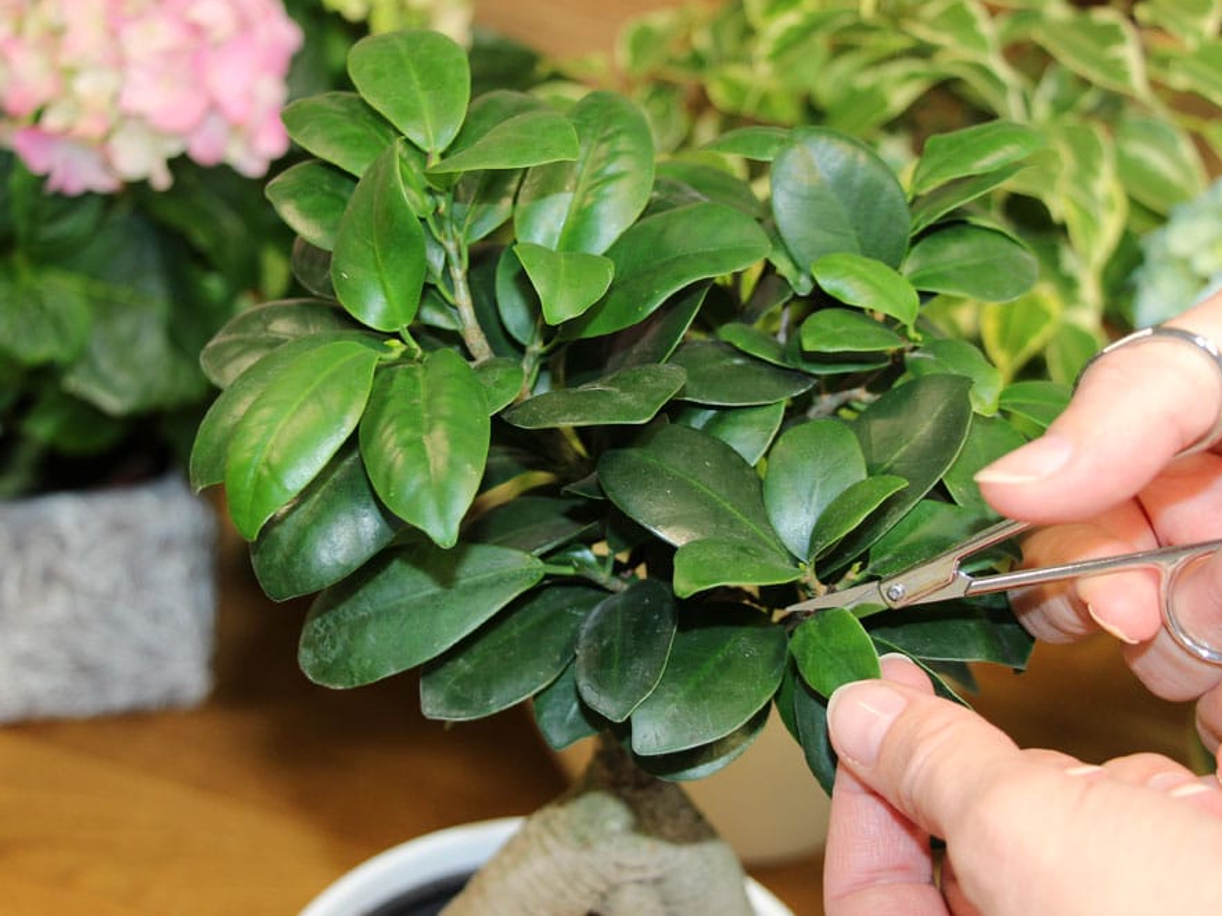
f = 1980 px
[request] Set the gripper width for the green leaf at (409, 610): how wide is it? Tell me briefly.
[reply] Width-wise, the green leaf at (409, 610) comes in at 2.1 centimetres.
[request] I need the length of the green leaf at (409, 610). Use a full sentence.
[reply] At its longest, the green leaf at (409, 610) measures roughly 4.7 centimetres.
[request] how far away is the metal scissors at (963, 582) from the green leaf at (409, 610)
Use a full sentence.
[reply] The distance of the green leaf at (409, 610) from the metal scissors at (963, 582) is about 10.2 centimetres.
